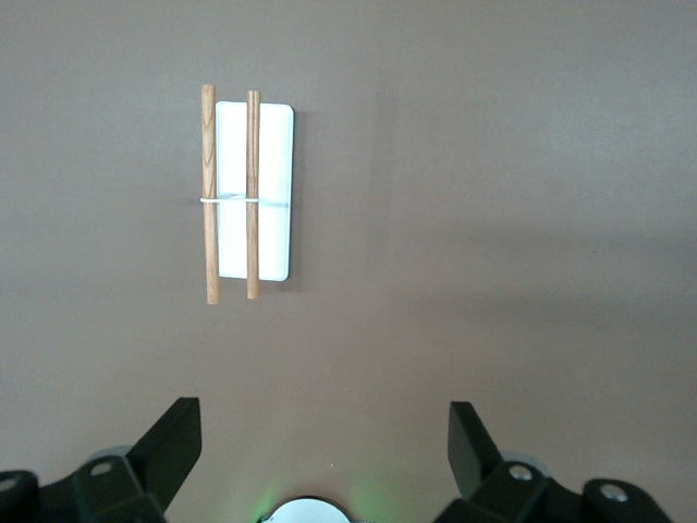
Prompt: Depth-wise, which is further back, the point at (626, 49) or the point at (622, 423)?
A. the point at (626, 49)
B. the point at (622, 423)
Response: B. the point at (622, 423)

Prompt: What distance is the point at (270, 283) from the camera at?
A. 17.0 inches
B. 24.2 inches
Response: B. 24.2 inches

Prompt: Estimate the camera's range to the point at (258, 439).
A. 26.5 inches
B. 12.6 inches
C. 6.0 inches
D. 2.8 inches
Response: A. 26.5 inches

